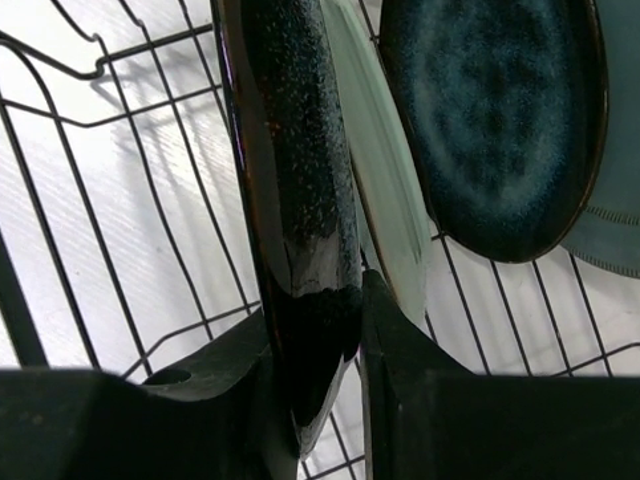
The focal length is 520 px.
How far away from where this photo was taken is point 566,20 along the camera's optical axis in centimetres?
20.1

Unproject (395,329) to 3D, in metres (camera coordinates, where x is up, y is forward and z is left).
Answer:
(-0.017, 0.098, -0.014)

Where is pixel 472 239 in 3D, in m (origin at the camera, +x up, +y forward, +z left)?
(0.000, 0.310, -0.092)

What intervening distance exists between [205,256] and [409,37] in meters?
0.187

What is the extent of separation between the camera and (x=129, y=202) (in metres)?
0.339

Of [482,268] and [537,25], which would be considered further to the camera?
[482,268]

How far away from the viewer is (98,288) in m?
0.341

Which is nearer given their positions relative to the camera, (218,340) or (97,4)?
(218,340)

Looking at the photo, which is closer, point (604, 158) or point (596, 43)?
point (596, 43)

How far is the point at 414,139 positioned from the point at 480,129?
6.1cm

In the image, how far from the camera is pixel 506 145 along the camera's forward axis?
0.865 feet

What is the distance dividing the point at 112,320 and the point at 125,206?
0.073 m

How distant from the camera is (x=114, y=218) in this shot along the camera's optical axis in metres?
0.339

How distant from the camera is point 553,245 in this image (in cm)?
24.3

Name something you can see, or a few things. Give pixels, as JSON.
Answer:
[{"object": "pale mint plate", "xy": [387, 165]}, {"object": "glossy dark navy plate", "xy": [298, 153]}]

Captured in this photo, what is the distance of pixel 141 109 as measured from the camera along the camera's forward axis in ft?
1.089

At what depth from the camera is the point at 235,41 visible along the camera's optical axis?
7.2 cm

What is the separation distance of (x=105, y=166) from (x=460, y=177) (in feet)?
0.727
